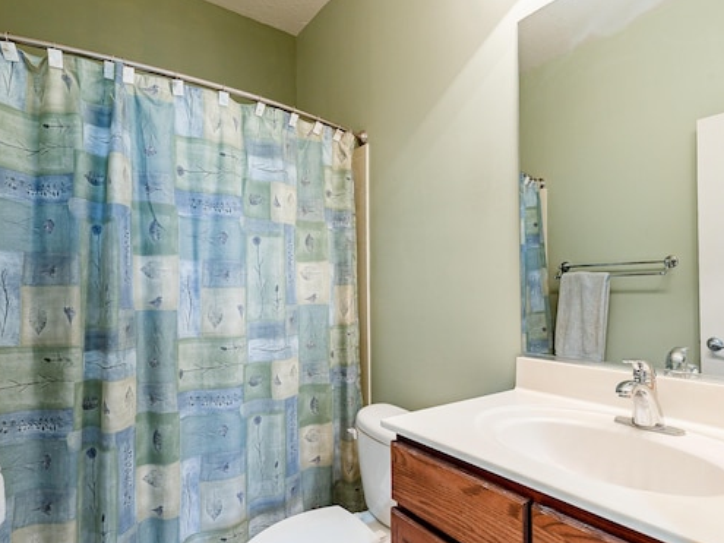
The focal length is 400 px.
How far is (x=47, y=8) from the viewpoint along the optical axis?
1.87 metres

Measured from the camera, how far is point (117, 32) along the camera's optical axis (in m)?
2.01

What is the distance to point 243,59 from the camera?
2337mm

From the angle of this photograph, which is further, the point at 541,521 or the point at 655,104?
the point at 655,104

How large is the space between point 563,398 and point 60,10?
2.53 metres

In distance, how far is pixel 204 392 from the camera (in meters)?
1.46

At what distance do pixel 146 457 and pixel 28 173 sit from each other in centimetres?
94

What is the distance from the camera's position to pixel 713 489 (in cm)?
65

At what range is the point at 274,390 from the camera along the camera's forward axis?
1.59 metres

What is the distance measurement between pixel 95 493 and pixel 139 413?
244 mm

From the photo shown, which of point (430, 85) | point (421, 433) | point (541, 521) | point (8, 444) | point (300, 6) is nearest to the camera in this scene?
point (541, 521)

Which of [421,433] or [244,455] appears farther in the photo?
[244,455]

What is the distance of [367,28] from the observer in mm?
1847

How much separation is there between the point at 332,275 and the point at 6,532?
1.27m

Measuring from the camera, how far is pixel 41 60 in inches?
50.3

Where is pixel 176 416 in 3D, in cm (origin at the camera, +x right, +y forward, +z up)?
(-62, 138, -49)

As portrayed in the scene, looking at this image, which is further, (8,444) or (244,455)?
(244,455)

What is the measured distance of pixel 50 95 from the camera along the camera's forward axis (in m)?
1.27

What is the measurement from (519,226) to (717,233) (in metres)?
0.48

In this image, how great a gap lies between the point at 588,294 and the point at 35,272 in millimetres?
1597

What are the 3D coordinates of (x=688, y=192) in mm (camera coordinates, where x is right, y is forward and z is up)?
(767, 891, 184)

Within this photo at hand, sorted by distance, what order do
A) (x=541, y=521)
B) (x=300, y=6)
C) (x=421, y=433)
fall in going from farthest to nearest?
(x=300, y=6) > (x=421, y=433) > (x=541, y=521)

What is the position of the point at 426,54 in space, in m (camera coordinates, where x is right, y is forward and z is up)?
(0.25, 1.53, 0.82)
